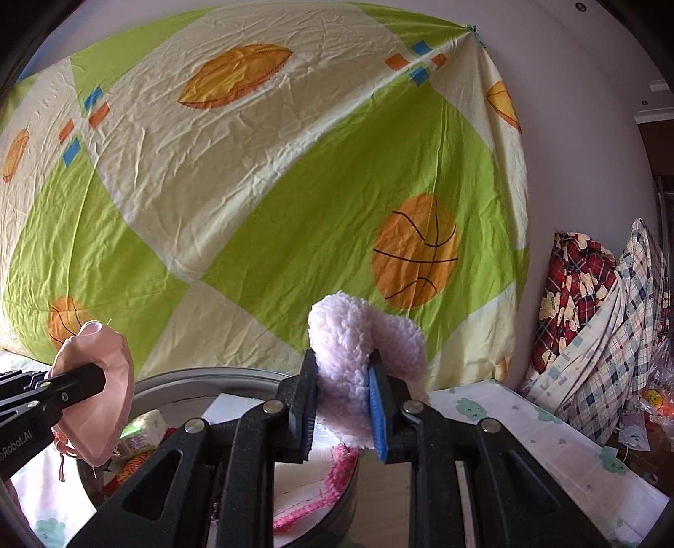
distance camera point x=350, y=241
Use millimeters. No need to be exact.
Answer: 336
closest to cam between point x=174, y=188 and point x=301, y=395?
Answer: point x=301, y=395
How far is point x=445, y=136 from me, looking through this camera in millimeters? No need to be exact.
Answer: 325
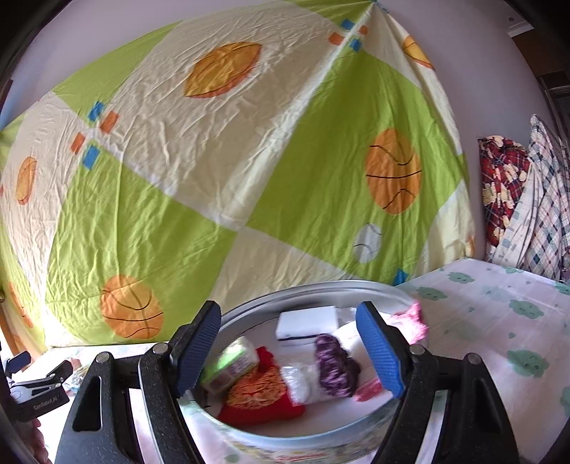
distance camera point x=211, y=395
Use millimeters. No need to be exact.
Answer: 183
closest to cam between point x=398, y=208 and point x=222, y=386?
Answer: point x=222, y=386
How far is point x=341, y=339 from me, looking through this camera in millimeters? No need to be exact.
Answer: 234
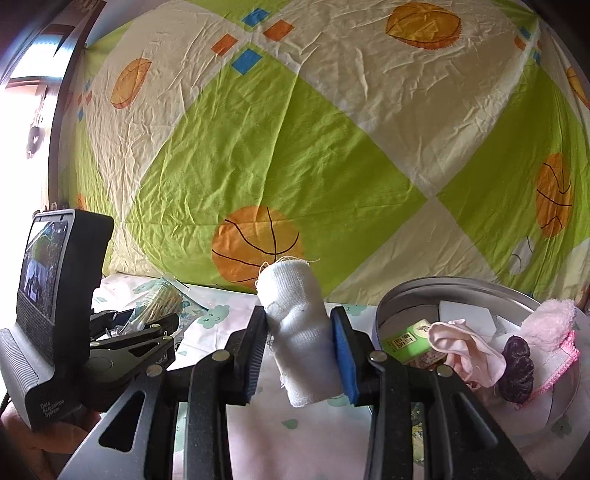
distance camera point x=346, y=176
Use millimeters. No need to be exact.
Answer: 270
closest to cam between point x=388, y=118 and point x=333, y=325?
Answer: point x=333, y=325
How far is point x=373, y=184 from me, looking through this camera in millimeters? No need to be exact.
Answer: 269
